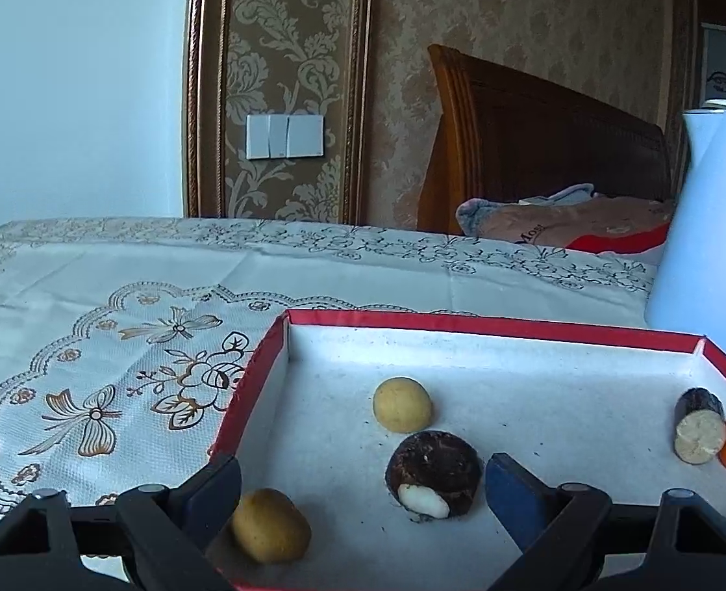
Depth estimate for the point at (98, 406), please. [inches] 10
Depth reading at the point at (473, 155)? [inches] 47
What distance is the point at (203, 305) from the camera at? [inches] 15
